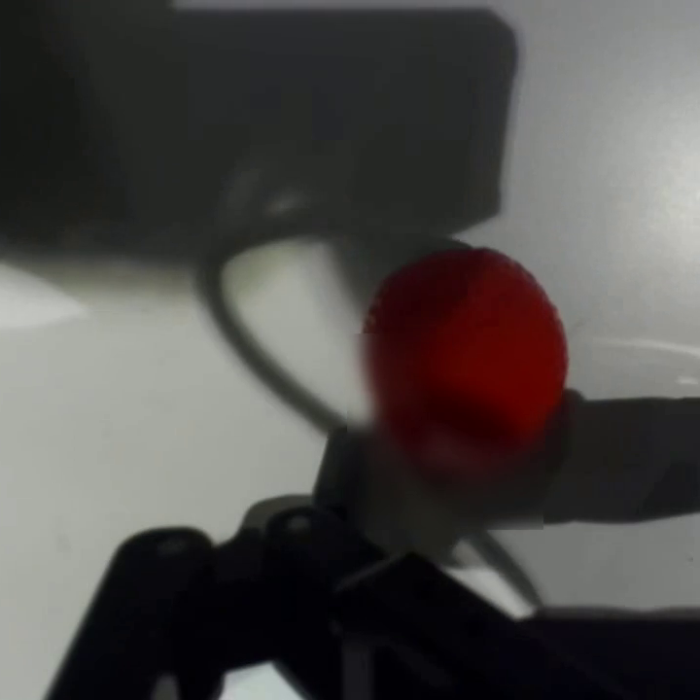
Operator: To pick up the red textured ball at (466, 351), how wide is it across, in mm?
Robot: I'd put it at 39 mm.
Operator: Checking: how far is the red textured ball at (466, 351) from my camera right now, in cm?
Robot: Estimated at 13.2 cm.
